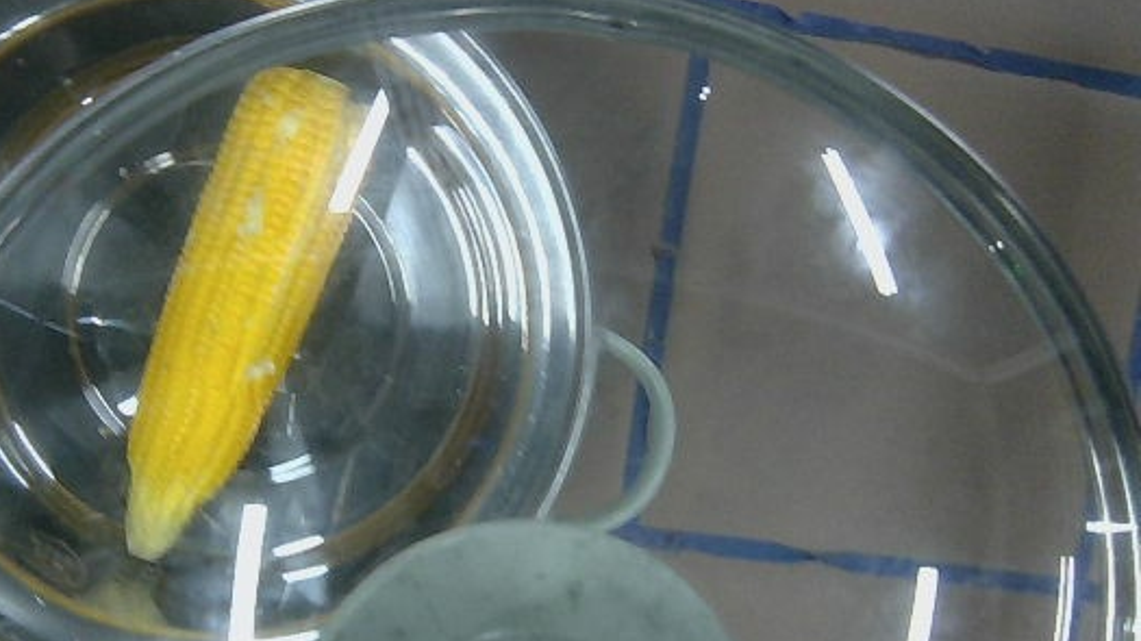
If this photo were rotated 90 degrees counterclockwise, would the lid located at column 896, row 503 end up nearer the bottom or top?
Top
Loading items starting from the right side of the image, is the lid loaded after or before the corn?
Before
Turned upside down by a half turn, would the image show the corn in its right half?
Yes
